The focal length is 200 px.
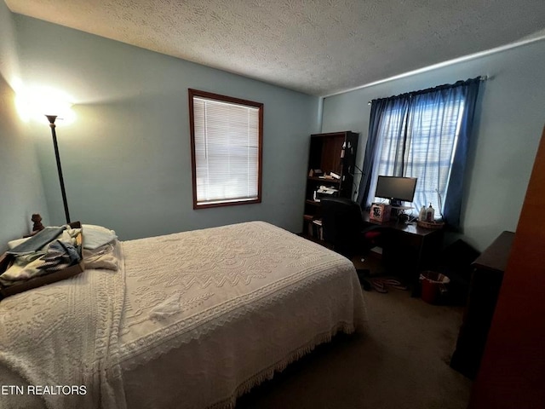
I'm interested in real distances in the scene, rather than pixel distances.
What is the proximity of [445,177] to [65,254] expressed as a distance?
3.48m

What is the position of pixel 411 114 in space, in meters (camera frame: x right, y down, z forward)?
(1.82, -1.18, 2.67)

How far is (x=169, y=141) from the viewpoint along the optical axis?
2.49 meters

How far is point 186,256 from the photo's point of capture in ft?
5.02

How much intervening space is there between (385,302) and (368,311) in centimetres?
26

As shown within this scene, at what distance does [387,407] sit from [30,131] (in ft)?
11.2

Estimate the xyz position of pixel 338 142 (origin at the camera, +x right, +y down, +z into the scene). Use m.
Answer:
(1.16, -1.08, 3.58)

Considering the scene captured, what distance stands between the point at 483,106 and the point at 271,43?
234cm

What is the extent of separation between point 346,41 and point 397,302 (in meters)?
2.67

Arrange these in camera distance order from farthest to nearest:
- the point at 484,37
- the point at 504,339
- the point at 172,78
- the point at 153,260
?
the point at 172,78 > the point at 484,37 > the point at 153,260 > the point at 504,339

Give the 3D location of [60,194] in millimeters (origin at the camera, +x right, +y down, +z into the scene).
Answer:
(-2120, -98, 2043)

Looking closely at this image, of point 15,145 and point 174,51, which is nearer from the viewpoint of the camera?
point 15,145

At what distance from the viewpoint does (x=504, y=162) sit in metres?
2.10

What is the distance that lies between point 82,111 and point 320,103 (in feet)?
11.2

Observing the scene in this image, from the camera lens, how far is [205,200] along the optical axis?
9.69 ft

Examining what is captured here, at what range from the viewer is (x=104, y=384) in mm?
698

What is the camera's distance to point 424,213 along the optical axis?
2.44m

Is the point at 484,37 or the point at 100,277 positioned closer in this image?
the point at 100,277

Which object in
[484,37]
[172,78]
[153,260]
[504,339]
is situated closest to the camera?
[504,339]

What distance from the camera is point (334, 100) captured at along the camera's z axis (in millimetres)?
3613

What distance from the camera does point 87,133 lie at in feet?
6.79

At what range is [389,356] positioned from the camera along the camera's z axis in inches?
60.4

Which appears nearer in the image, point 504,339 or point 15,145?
point 504,339
